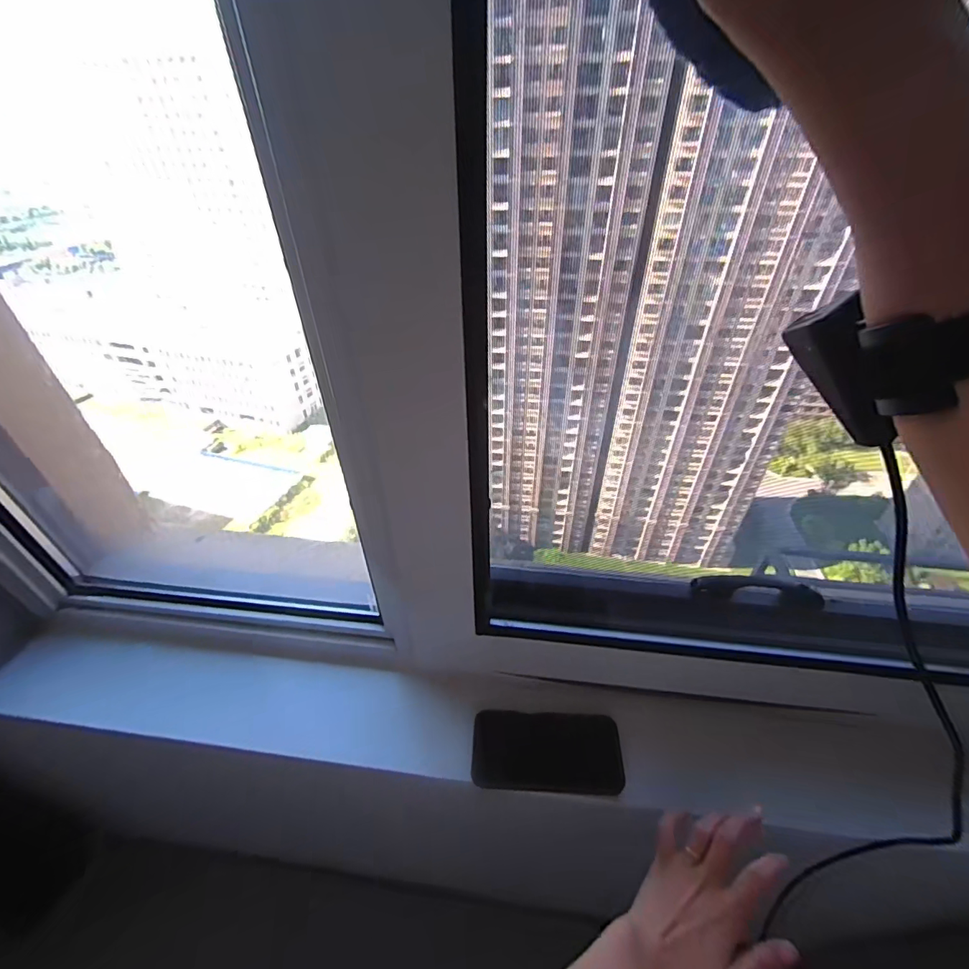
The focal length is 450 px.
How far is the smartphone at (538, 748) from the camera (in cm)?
50.9
